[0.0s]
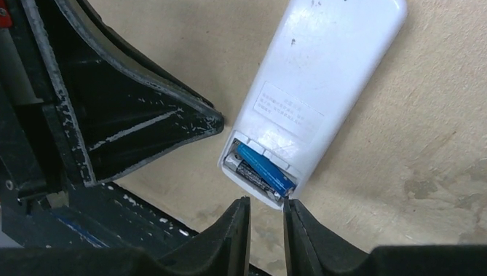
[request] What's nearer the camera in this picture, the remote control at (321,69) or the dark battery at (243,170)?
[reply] remote control
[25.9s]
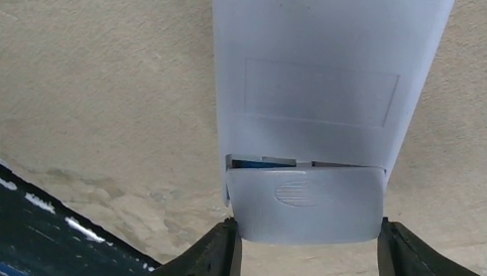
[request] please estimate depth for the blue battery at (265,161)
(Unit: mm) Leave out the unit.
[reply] 128
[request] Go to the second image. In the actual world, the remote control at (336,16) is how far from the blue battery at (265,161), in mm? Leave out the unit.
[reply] 50
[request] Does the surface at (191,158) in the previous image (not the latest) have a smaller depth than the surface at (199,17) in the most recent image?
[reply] no
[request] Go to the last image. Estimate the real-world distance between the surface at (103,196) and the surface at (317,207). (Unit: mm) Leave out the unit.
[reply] 100
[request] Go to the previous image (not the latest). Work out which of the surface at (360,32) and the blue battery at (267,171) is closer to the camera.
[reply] surface at (360,32)
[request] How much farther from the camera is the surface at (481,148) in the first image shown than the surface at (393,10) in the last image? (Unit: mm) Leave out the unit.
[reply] 53
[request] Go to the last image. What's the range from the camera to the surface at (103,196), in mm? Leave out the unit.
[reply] 190
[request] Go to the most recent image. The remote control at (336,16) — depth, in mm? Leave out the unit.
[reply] 93
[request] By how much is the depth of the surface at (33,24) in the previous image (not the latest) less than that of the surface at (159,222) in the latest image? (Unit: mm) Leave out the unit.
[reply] 83
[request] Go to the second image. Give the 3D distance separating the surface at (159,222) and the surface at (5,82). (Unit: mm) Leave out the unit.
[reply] 79
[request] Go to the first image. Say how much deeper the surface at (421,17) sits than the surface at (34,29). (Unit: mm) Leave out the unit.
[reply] 31
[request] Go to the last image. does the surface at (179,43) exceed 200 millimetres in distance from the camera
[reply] no
